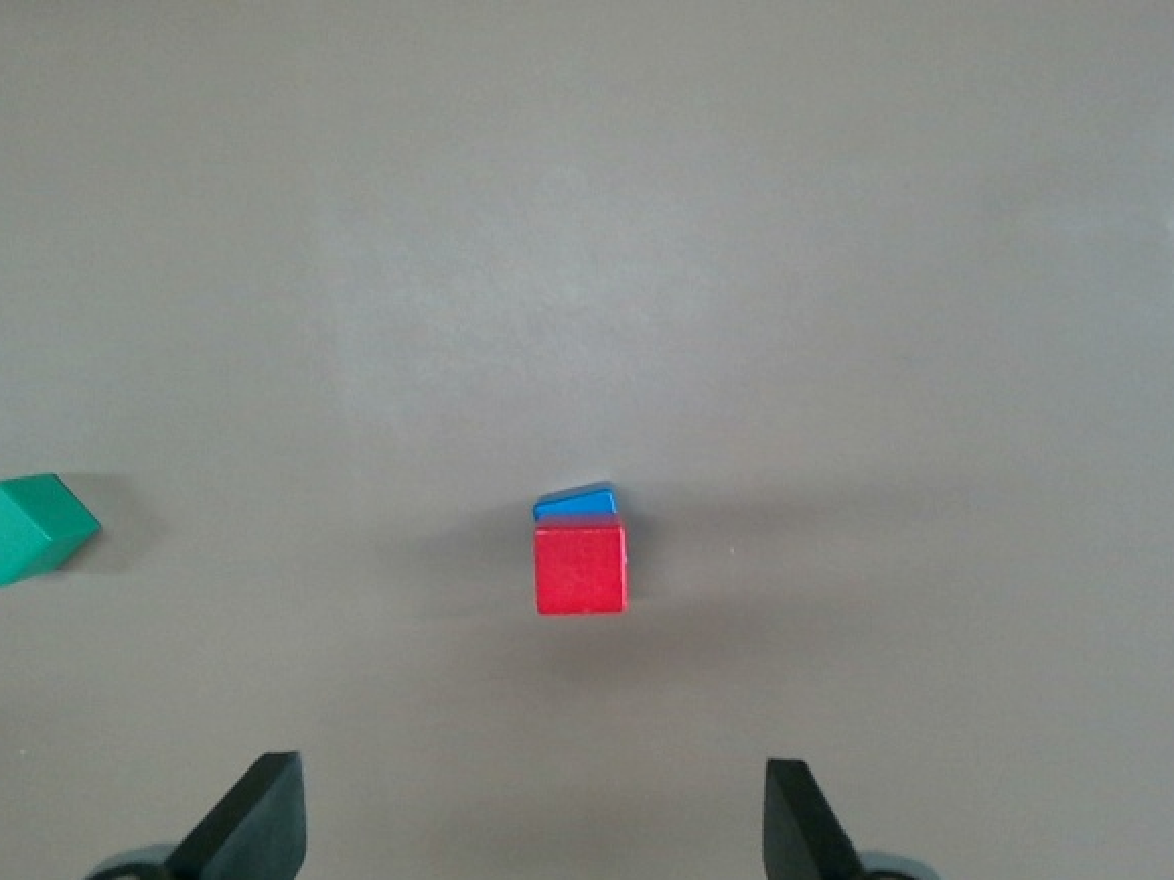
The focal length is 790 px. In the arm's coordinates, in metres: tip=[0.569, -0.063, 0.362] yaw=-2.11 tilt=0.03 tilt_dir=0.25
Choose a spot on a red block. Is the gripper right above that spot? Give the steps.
Red block: at (580, 562)
Going straight down, the gripper lands at: (578, 551)
Offset right in the picture ≈ 0.001 m
Offset up in the picture ≈ -0.007 m
Picture right, in the arm's axes = (cos(yaw), sin(yaw)) = (cos(-2.11), sin(-2.11)) = (-0.513, -0.858)
Picture up, in the arm's axes = (-sin(yaw), cos(yaw)) = (0.858, -0.513)
Move = offset right × picture right + offset up × picture up = 0.001 × (-0.513, -0.858) + (-0.007) × (0.858, -0.513) = (-0.007, 0.003) m
Target = tip + move = (0.569, -0.063) + (-0.007, 0.003) = (0.562, -0.060) m
Length of the move = √((-0.007)² + 0.003²) = 0.008 m
Lined up (within 0.02 m)? 0.008 < 0.02, so yes
